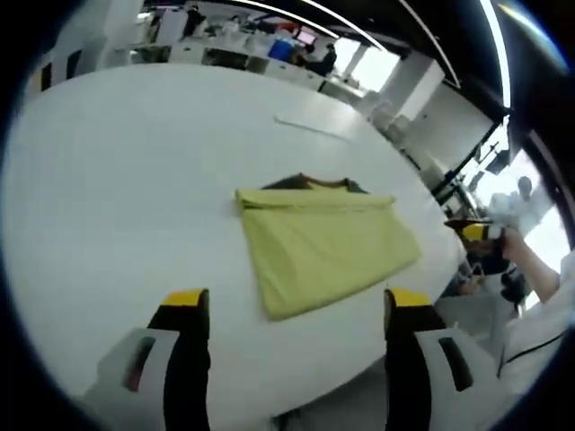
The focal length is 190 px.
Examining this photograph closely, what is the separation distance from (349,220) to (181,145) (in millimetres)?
335

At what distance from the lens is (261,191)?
0.273m

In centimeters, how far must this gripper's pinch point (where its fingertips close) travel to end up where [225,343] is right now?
10.6

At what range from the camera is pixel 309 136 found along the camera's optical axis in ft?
1.660

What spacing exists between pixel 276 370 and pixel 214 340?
2.77 inches

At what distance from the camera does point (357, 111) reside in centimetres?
114.2

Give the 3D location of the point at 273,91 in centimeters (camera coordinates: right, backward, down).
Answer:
(-9.2, -69.2, -51.1)

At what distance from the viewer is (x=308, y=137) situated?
50.1 cm

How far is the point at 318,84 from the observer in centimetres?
215.3

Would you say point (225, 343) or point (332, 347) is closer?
point (225, 343)

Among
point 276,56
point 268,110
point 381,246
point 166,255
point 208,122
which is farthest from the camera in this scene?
point 276,56

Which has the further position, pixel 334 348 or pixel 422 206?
pixel 422 206

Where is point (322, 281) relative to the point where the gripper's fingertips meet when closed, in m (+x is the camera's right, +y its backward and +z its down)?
(0.036, -0.101, 0.037)

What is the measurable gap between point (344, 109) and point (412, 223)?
0.861 m

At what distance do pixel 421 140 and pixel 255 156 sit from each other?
5.416m

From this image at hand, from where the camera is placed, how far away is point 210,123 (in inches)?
14.24

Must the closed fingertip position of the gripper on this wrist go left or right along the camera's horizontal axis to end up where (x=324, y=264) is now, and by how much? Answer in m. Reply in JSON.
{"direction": "right", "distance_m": 0.042}

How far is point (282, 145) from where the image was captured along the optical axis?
416mm

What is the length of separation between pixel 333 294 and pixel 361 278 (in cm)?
5.9

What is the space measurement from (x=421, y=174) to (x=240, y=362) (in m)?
2.595

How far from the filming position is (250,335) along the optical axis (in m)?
0.162

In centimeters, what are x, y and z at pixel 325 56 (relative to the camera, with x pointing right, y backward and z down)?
(75.3, -351.9, -384.6)

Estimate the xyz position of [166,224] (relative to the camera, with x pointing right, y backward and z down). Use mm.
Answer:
(-157, -194, 16)

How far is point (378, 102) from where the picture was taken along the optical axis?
211.9 cm

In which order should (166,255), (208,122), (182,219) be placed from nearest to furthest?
1. (166,255)
2. (182,219)
3. (208,122)

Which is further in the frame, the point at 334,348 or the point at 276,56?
the point at 276,56

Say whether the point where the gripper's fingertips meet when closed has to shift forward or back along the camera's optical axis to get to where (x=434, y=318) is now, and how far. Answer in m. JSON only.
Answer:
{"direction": "back", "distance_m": 0.057}
